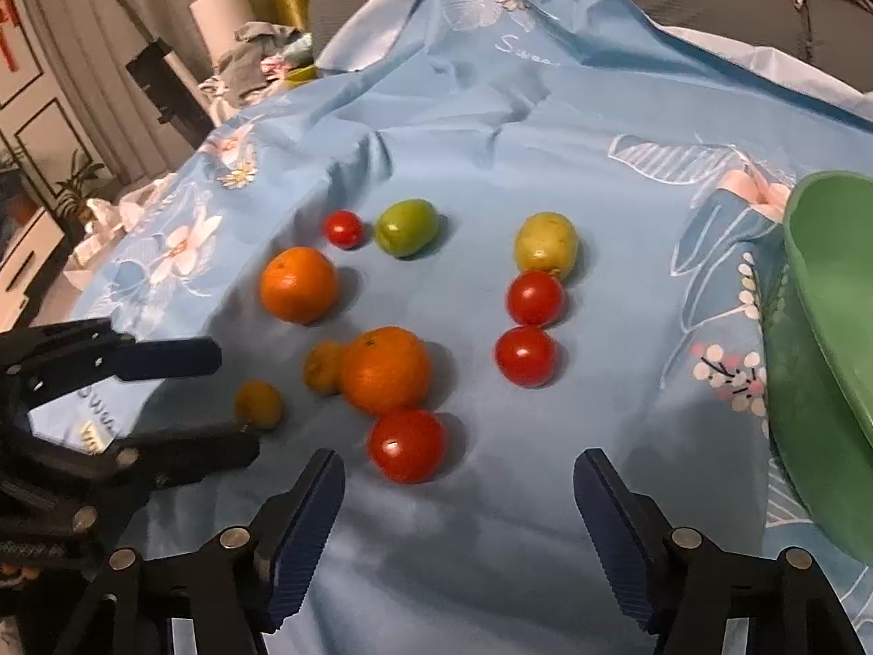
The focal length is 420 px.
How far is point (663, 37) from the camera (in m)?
0.36
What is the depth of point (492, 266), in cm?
24.1
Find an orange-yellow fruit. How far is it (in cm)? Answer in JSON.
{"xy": [323, 360], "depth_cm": 19.7}
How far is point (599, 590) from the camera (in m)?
0.12
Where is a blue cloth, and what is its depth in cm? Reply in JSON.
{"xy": [459, 627], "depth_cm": 13.0}
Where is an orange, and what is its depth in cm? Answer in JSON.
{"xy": [300, 287], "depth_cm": 21.6}
